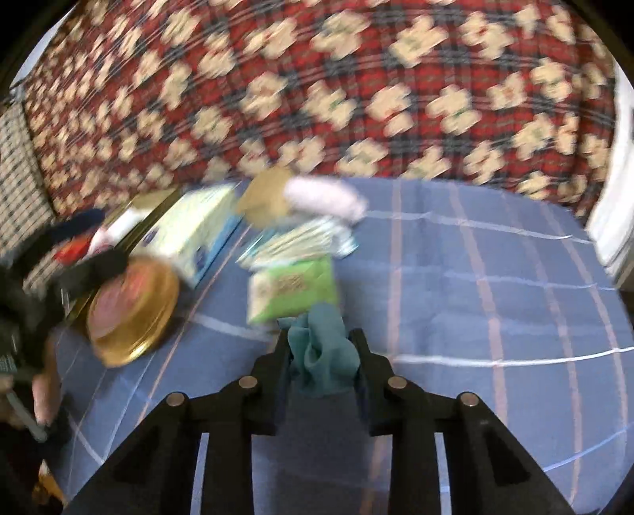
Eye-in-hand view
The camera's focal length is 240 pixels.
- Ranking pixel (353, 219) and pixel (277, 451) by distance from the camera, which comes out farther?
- pixel (353, 219)
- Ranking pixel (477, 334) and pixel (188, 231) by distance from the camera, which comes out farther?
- pixel (188, 231)
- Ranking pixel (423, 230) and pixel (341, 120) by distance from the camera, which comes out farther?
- pixel (341, 120)
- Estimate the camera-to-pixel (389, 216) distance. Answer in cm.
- 28.9 cm
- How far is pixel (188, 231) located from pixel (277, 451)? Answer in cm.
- 21.6 cm
